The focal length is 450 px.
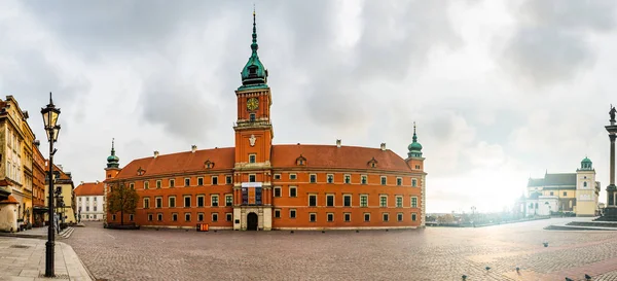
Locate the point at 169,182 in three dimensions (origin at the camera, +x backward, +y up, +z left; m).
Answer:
(-76.06, -7.09, 23.44)

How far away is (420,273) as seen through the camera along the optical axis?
19.3 metres

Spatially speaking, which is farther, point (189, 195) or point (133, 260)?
point (189, 195)

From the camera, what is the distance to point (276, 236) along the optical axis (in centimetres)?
5006

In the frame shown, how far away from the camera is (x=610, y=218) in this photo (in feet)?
172

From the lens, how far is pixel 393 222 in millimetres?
70500

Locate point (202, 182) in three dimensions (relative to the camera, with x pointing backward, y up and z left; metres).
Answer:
(-72.06, -6.72, 16.96)

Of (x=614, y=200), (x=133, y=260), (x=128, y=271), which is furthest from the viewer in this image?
(x=614, y=200)

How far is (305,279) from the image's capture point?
58.3 ft

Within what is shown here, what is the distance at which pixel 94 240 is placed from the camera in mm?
39250

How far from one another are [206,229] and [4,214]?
29.0 m

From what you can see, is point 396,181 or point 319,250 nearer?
point 319,250

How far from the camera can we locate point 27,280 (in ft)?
48.0

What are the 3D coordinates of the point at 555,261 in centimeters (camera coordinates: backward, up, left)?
(-2216, -595, -1212)

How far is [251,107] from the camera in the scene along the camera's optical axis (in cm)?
6850

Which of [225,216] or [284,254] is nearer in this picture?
[284,254]

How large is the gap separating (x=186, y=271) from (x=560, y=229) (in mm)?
48294

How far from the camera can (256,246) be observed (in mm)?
33938

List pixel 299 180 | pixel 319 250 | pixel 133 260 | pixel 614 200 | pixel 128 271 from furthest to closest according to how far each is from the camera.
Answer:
pixel 299 180 → pixel 614 200 → pixel 319 250 → pixel 133 260 → pixel 128 271

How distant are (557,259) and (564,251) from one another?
4.68m

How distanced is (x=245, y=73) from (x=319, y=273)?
2160 inches

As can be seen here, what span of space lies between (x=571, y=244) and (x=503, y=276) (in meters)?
17.1

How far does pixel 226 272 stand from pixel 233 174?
49362 millimetres
